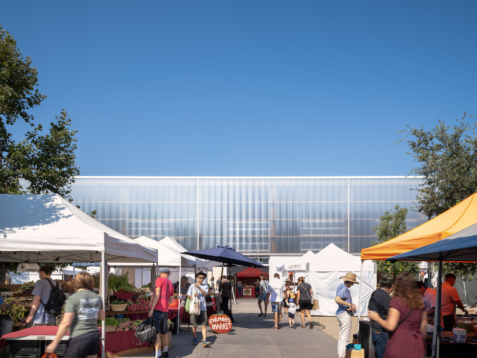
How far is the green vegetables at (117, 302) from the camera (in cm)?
981.2
